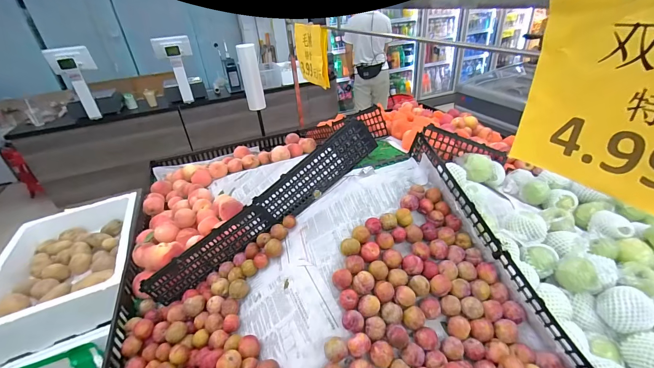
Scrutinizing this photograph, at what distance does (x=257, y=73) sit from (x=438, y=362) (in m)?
1.453

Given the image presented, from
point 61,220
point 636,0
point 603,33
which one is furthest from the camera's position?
point 61,220

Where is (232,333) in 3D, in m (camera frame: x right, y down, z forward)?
(-0.216, 0.343, 0.684)

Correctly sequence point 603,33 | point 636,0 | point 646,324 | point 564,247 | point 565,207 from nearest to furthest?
1. point 636,0
2. point 603,33
3. point 646,324
4. point 564,247
5. point 565,207

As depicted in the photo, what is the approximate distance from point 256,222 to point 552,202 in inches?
35.09

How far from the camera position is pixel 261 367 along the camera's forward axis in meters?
0.561

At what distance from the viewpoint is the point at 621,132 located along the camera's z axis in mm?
327

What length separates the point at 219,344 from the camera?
64.8 centimetres

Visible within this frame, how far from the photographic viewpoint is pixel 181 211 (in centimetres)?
97.3

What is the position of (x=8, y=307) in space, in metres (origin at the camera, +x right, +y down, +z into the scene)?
(-1.072, 0.416, 1.007)

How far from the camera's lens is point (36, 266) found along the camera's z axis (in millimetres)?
1157

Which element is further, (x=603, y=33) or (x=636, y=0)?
(x=603, y=33)

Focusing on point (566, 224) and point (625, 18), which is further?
point (566, 224)

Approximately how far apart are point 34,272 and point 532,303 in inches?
63.91

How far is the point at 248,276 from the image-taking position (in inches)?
30.51

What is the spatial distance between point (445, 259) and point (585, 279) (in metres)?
0.280

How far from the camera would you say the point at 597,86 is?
0.338m

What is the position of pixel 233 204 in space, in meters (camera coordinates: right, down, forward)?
(-0.300, 0.067, 0.958)

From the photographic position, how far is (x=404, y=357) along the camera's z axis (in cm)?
57.8

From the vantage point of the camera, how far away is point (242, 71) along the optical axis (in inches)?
61.50

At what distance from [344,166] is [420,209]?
23.9cm

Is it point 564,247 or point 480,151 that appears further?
point 480,151

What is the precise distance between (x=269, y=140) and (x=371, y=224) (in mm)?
1078
